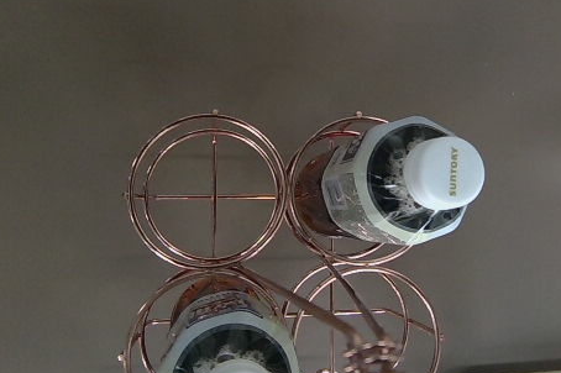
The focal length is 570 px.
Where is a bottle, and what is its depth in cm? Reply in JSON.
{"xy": [398, 184], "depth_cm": 27.9}
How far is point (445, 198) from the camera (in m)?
0.261
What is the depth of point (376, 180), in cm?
28.9
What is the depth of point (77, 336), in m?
0.465
